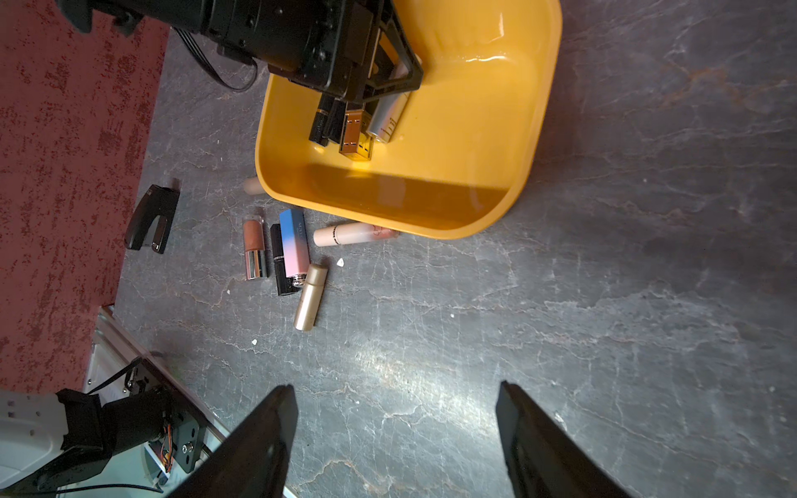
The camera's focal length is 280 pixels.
How far do I shift left or right to line up with the gold cylinder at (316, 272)?
1. right by 8 centimetres 2. left by 8 centimetres
2

How far forward is the gold cylinder, measured from the fingertips along where the gripper points?
1. 18 centimetres 2. 11 centimetres 3. 4 centimetres 4. 6 centimetres
1

In the direction the gripper is pointing, how far off is the pale pink tube at (355, 232)?
1. 18 centimetres 2. 9 centimetres
1

